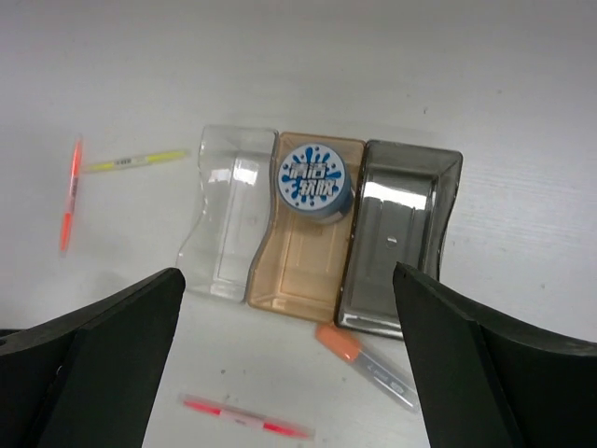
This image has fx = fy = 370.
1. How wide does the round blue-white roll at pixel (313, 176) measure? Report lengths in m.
0.078 meters wide.
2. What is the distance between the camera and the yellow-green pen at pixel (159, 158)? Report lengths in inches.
17.2 inches or so.
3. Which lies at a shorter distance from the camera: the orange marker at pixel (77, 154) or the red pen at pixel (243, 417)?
It's the red pen.
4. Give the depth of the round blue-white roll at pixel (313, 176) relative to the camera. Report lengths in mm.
316 millimeters from the camera.
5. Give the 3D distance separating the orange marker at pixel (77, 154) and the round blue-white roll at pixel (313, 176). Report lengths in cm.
About 33.4 centimeters apart.
